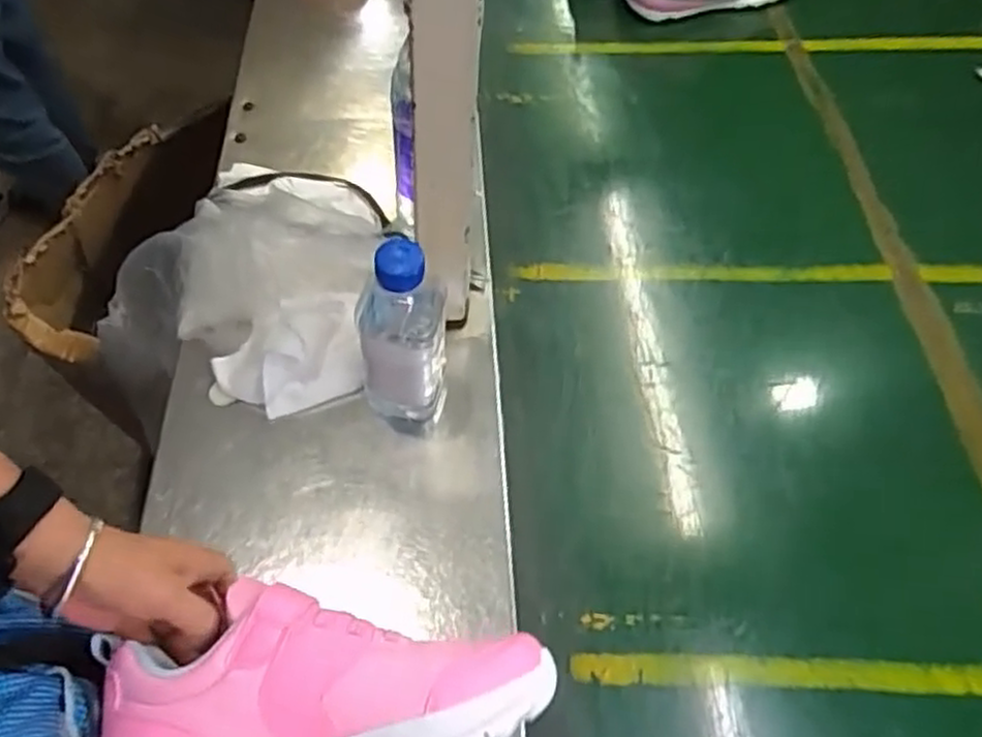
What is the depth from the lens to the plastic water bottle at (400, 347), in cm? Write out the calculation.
Opposite edges: (401, 235), (400, 431)
True size parallel to the image plane ≈ 14.0 cm
Size in the image = √((401 − 400)² + (431 − 235)²) = 196 px
Focal length ≈ 760 px
Distance from the camera = focal length × true size / size in the image = 760 × 14.0 / 196 = 54.3 cm
